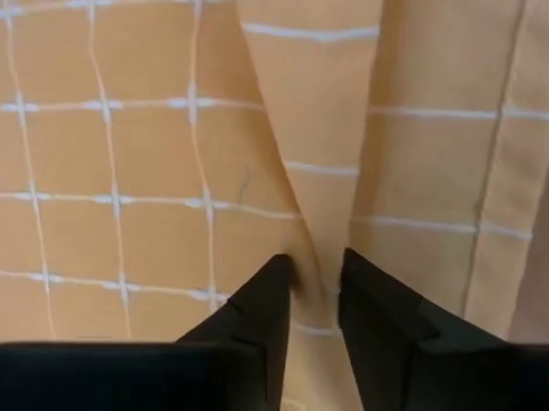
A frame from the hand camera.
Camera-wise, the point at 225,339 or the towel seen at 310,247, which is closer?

The point at 225,339

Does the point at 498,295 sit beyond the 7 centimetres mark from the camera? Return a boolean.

True

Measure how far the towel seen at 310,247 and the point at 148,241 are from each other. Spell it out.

Six centimetres

